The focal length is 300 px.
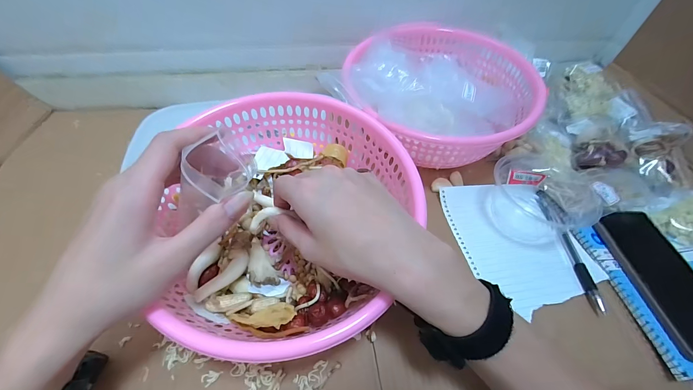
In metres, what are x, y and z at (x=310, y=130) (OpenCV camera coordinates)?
(-0.042, -0.076, 0.355)

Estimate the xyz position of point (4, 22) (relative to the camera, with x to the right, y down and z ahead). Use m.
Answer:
(-0.427, -0.215, 0.376)

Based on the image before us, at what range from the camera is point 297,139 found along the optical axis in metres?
0.364

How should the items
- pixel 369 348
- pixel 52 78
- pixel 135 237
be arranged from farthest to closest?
1. pixel 52 78
2. pixel 369 348
3. pixel 135 237

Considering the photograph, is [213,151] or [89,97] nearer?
[213,151]

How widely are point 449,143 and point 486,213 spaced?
0.103 metres

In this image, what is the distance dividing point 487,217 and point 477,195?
3.1 centimetres

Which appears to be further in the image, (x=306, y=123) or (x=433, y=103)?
(x=433, y=103)

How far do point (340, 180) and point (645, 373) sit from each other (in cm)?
34.2

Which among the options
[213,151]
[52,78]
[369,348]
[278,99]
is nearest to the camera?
[213,151]

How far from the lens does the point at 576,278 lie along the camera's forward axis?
1.063 ft

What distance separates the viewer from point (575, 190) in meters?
0.379

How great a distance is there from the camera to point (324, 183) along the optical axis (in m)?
0.223

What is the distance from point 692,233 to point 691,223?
0.013 meters

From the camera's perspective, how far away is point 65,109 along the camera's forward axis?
44.9 centimetres

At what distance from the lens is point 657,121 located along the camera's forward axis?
1.527 feet

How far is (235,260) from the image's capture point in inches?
10.96

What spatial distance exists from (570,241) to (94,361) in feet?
1.564

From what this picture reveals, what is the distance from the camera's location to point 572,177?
1.304 ft

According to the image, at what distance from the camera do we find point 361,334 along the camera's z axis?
0.279 meters

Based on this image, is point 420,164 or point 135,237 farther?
point 420,164

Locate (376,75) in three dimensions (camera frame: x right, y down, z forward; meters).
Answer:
(0.038, -0.156, 0.391)

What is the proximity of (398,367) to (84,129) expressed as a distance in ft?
1.786
